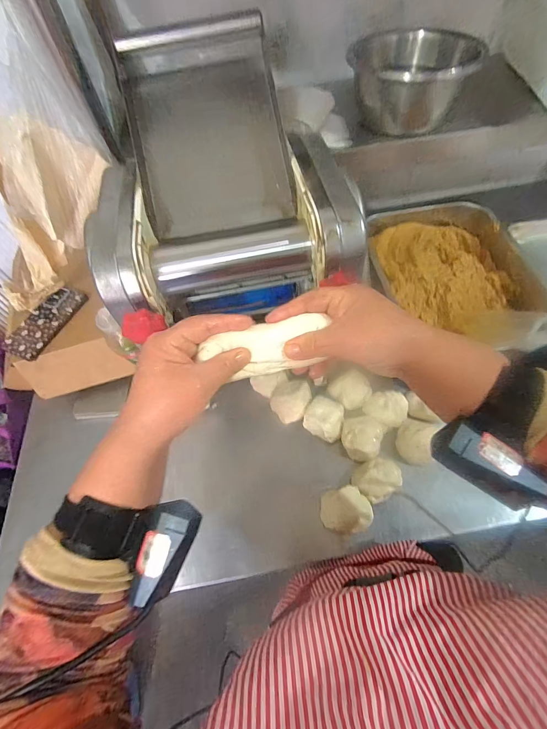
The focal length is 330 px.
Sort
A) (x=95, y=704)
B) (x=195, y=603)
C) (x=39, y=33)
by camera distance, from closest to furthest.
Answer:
(x=95, y=704) < (x=39, y=33) < (x=195, y=603)

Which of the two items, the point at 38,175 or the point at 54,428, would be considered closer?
the point at 38,175

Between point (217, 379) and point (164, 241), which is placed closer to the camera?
point (217, 379)

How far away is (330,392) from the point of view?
24.20 inches

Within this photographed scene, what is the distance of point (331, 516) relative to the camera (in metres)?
0.492

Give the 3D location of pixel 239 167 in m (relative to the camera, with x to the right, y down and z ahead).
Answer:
(-0.045, -0.260, 0.435)

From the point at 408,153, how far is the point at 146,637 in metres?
1.573

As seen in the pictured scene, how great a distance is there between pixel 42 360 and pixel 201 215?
42.6cm

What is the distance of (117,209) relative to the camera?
36.9cm

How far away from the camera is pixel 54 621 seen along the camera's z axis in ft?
0.716

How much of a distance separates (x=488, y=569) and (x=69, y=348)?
0.815m

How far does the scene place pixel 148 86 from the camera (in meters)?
0.427

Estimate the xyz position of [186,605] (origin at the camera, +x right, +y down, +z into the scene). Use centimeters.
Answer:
(-28.2, 78.2, 106.9)

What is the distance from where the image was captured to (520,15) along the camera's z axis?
2.006 ft

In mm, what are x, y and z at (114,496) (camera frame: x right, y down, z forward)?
(-115, 95, 238)

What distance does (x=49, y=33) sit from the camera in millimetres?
360

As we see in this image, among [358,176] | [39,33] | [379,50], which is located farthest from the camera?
[358,176]

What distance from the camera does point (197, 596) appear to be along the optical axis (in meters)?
1.087

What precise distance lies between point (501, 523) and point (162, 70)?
0.777 metres

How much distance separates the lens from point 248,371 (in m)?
0.299

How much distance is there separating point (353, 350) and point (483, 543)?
441 millimetres

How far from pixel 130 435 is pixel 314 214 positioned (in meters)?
0.273
